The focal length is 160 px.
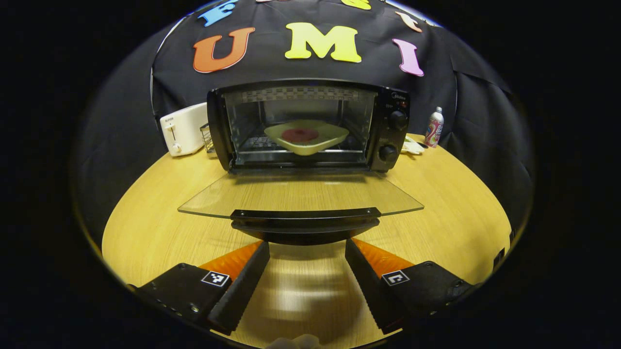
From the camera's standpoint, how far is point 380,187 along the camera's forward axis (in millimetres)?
266

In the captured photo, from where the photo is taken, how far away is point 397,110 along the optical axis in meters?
0.194

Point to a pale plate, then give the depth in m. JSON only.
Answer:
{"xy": [323, 140], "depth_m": 0.267}

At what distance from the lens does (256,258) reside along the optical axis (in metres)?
0.107

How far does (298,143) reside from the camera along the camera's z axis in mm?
259

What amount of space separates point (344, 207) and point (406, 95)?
0.231 metres

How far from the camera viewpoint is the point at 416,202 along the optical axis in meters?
0.232

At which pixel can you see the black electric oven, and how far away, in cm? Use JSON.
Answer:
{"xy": [390, 128], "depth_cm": 21.7}

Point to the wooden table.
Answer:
[446,218]

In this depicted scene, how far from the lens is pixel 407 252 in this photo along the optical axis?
0.154m

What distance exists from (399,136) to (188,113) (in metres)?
0.497

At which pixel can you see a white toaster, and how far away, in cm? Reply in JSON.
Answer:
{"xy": [184, 128], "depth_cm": 29.4}

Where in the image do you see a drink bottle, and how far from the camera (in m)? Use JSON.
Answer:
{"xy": [434, 127], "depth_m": 0.392}

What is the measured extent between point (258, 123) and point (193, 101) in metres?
0.412

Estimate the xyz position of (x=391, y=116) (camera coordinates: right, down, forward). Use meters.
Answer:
(0.128, -0.109, 0.200)

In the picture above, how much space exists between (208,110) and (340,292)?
1.069ft

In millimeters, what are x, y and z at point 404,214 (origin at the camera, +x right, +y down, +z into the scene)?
(153, 69, 211)

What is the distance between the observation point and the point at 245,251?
0.375 feet

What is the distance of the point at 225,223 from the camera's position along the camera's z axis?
7.59 inches

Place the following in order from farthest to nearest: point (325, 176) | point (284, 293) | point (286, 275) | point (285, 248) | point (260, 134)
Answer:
point (260, 134) > point (325, 176) > point (285, 248) > point (286, 275) > point (284, 293)

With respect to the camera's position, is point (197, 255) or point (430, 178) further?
point (430, 178)

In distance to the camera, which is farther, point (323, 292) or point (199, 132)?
point (199, 132)
